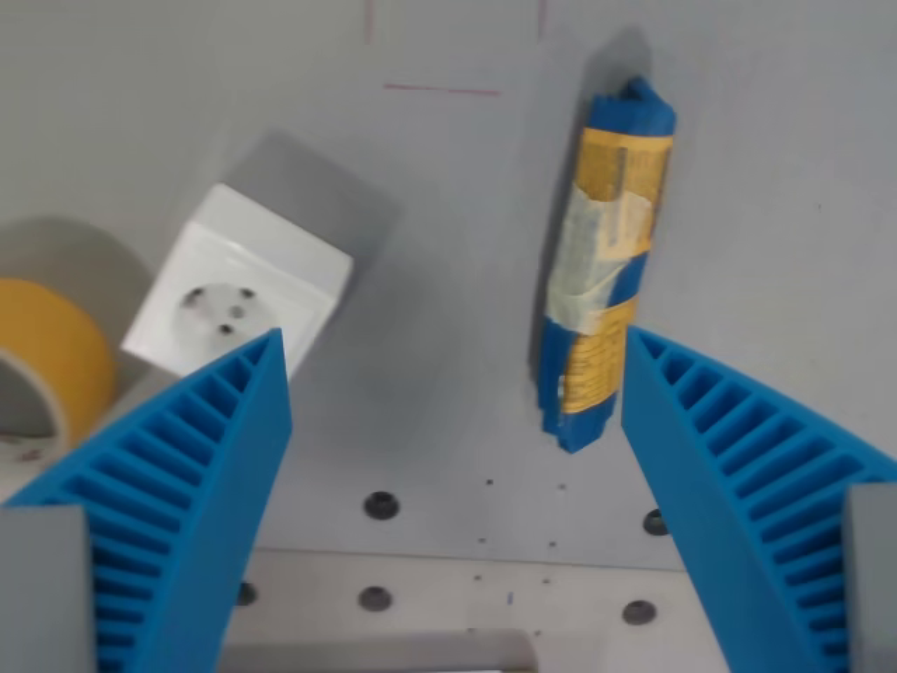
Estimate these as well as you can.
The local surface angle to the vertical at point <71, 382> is 1°.
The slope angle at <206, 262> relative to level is 7°.
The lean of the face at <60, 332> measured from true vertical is 2°.
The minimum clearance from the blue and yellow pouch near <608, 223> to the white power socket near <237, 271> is 8 cm.
